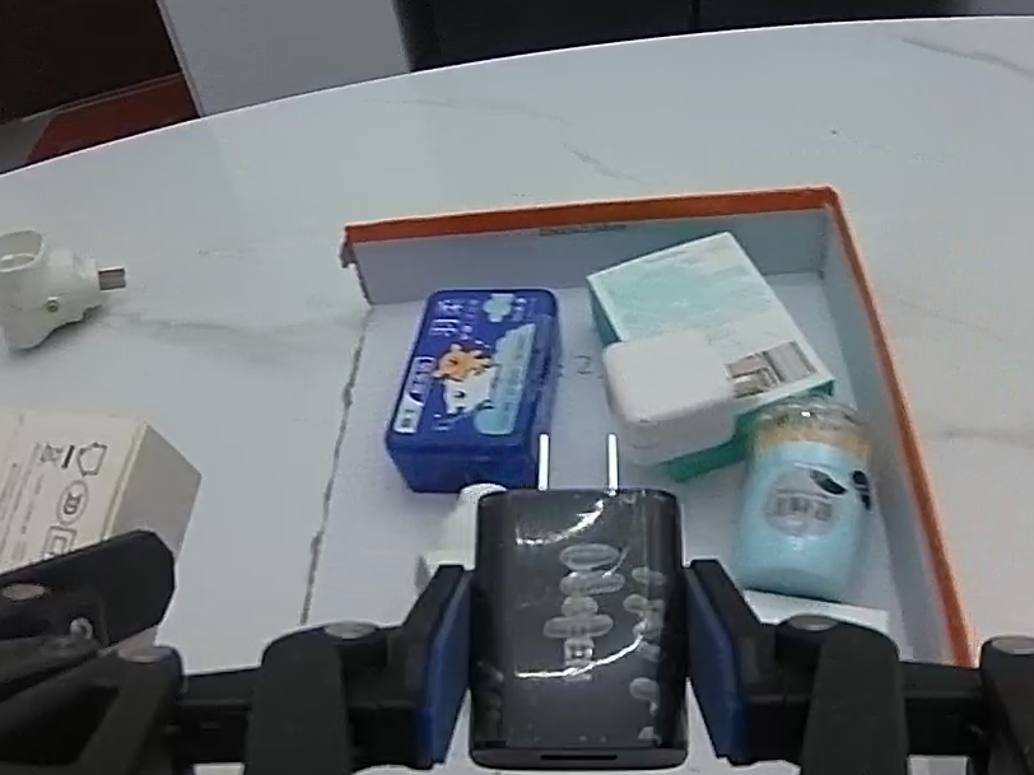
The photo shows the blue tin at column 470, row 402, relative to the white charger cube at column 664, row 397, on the left.
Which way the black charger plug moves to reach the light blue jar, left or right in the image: right.
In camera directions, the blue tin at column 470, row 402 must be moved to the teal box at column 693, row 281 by 91 mm right, 50 mm up and 34 mm forward.
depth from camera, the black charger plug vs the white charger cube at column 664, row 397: closer
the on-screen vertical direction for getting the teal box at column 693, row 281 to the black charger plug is down
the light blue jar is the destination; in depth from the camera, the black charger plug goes farther
